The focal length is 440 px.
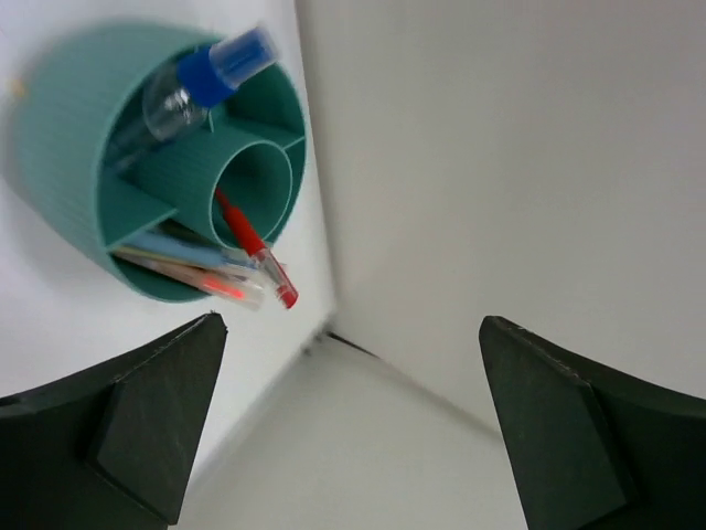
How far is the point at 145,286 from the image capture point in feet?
0.778

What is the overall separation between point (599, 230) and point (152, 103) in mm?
323

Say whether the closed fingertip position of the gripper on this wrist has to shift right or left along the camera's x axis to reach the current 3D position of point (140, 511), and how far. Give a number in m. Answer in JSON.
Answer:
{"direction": "left", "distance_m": 0.046}

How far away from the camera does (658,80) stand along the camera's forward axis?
25.4cm

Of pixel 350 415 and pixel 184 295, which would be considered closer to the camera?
pixel 184 295

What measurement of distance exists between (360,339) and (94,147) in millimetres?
584

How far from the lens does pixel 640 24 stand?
0.242 meters

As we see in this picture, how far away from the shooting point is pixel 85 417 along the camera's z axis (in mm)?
75

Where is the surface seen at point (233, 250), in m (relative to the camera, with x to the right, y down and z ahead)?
(-0.064, -0.007, 0.239)

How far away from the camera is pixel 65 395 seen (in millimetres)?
78

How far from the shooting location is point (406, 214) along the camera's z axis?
46.2 cm

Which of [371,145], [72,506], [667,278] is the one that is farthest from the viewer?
[371,145]

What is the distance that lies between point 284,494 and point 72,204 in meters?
0.552

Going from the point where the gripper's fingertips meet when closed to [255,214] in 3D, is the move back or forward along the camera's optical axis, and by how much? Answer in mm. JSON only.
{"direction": "forward", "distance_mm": 114}

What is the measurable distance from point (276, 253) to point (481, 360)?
0.293m

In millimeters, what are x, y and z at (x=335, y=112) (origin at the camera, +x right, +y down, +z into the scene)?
(-13, -148, 426)

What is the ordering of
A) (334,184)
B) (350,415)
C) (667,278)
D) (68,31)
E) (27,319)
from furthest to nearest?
(350,415) → (334,184) → (667,278) → (27,319) → (68,31)

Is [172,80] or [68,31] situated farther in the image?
[68,31]

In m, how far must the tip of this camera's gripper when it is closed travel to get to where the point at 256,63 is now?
0.117

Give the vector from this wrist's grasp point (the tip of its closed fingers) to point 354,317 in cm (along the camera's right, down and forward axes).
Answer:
(0.9, 6.4, 53.3)

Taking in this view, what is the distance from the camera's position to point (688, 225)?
0.295 metres

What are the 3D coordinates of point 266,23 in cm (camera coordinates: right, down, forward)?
(-6.4, -18.6, 33.5)

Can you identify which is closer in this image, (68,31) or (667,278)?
(68,31)

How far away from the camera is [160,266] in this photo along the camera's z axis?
0.251 metres

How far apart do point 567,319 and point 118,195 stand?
395 millimetres

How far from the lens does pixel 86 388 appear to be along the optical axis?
8.3cm

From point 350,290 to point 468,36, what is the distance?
1.306 ft
